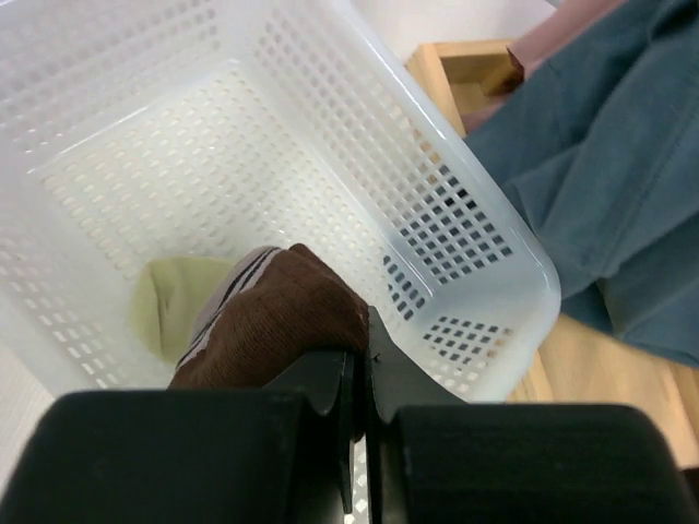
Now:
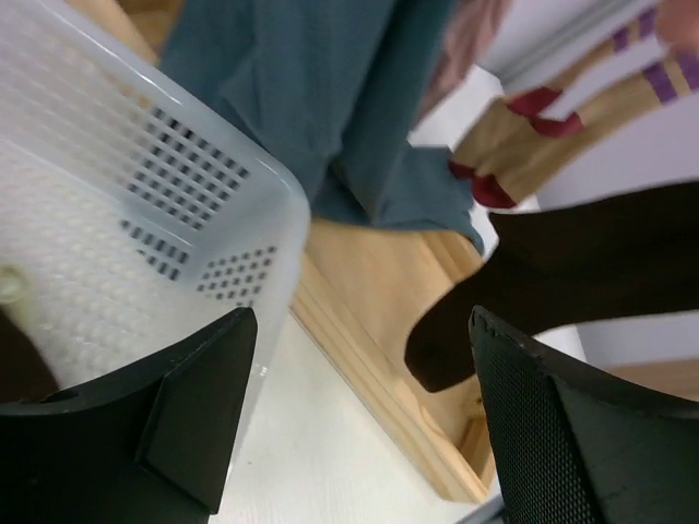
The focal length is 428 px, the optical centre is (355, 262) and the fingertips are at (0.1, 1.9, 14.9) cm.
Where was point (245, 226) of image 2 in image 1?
[488, 298]
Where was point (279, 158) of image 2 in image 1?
[548, 253]
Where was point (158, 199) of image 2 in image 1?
[420, 246]
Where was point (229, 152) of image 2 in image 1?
[501, 229]
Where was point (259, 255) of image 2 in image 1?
[493, 332]
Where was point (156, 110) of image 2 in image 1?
[442, 166]
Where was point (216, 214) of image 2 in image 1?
[465, 277]
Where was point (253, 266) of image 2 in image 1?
[484, 340]
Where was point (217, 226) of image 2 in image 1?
[461, 287]
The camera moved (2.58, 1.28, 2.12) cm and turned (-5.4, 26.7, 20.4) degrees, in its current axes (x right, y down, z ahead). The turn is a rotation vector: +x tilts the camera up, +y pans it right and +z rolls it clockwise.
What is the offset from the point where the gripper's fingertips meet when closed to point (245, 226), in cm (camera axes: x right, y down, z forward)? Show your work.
Match in image 1: (488, 298)
Lens distortion: small
With the camera's turn undone = (488, 298) rotated by (5.4, -26.7, -20.4) degrees = (285, 245)
Shift in x = 285 - 245 = 40 px
Pixels from centre = 285 - 355 = -70 px
Depth = (focal length * move right - pixels from centre * move ahead) / shift = (428 * 2.58 - (-70) * 2.12) / 40 = (1104.24 - (-148.4)) / 40 = 1252.64 / 40 = 31.3 cm
Right of the camera = (x - centre x) * depth / focal length = (245 - 355) * 31.3 / 428 = -8.0 cm
Down from the camera = (y - centre y) * depth / focal length = (226 - 262) * 31.3 / 428 = -2.6 cm
Offset = (right, down, depth) - fingertips = (-8.0, -2.6, 31.3) - (0.1, 1.9, 14.9) = (-8.1, -4.5, 16.4) cm
Between the fingers? no
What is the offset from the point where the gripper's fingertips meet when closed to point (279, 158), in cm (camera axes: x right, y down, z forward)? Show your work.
Match in image 1: (548, 253)
Lens distortion: small
With the camera's turn undone = (548, 253) rotated by (5.4, -26.7, -20.4) degrees = (321, 187)
Shift in x = 321 - 279 = 42 px
Pixels from centre = 321 - 355 = -34 px
Depth = (focal length * move right - pixels from centre * move ahead) / shift = (428 * 2.58 - (-34) * 2.12) / 42 = (1104.24 - (-72.08)) / 42 = 1176.32 / 42 = 28.0 cm
Right of the camera = (x - centre x) * depth / focal length = (279 - 355) * 28.0 / 428 = -5.0 cm
Down from the camera = (y - centre y) * depth / focal length = (158 - 262) * 28.0 / 428 = -6.8 cm
Offset = (right, down, depth) - fingertips = (-5.0, -6.8, 28.0) - (0.1, 1.9, 14.9) = (-5.1, -8.7, 13.1) cm
Between the fingers? no
